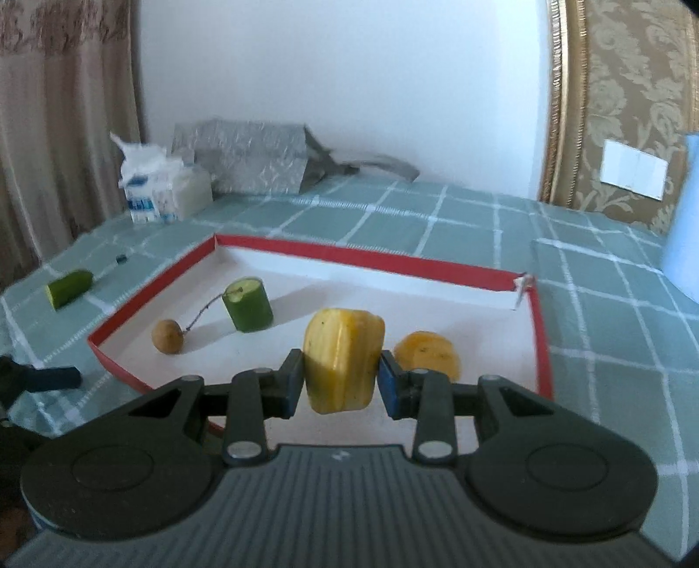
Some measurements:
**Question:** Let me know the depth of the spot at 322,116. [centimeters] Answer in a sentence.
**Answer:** From the lens, the spot at 322,116 is about 75 centimeters away.

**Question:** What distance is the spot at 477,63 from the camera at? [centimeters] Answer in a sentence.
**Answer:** In camera coordinates, the spot at 477,63 has a depth of 55 centimeters.

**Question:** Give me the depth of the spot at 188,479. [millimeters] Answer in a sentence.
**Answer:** The distance from the camera to the spot at 188,479 is 44 millimeters.

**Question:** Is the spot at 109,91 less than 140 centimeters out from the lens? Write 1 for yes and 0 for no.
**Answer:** 1

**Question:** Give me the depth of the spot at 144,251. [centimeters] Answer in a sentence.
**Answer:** The spot at 144,251 lies at roughly 40 centimeters from the camera.

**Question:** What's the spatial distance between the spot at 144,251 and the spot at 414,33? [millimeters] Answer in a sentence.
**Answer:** A straight line from the spot at 144,251 to the spot at 414,33 would be 687 millimeters long.

